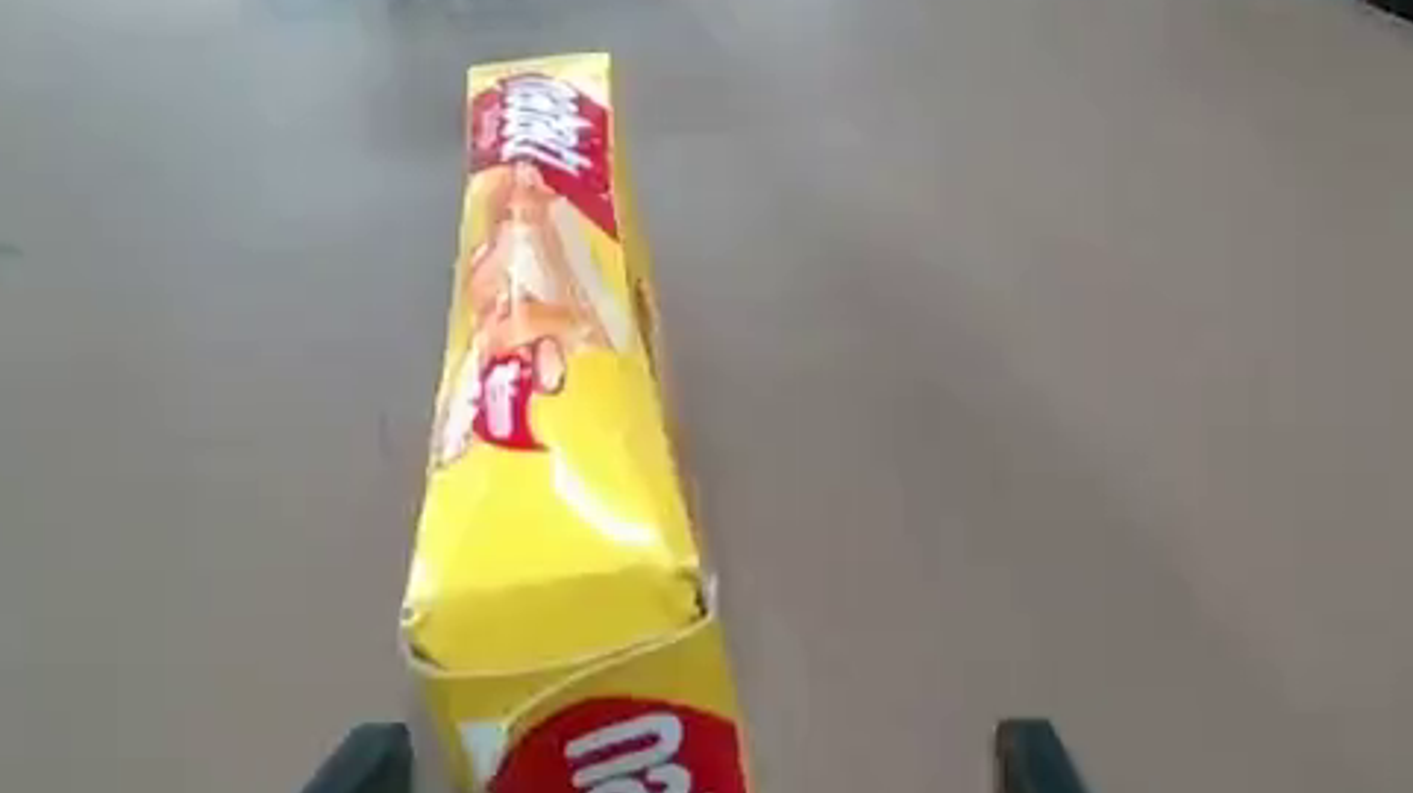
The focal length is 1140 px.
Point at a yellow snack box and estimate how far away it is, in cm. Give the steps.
Location: (568, 650)
Edge pixels: (411, 579), (687, 523)
Apparent size = √((687 − 411)² + (579 − 523)²) = 282 px
Actual size ≈ 3.2 cm
Distance = focal length × actual size / apparent size = 1140 × 3.2 / 282 = 12.9 cm
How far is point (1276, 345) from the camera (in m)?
0.346
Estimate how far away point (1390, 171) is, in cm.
46.1
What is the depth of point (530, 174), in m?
0.207
